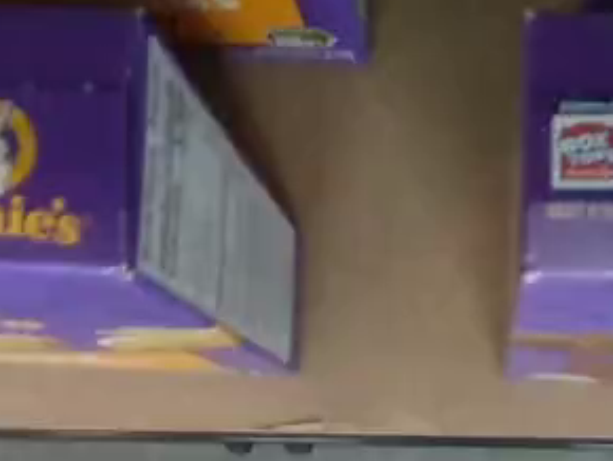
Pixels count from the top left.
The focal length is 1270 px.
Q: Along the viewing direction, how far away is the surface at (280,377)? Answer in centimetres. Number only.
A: 41.4
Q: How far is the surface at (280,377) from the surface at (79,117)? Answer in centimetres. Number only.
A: 20.4
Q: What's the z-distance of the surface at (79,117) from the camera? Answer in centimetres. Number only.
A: 22.3
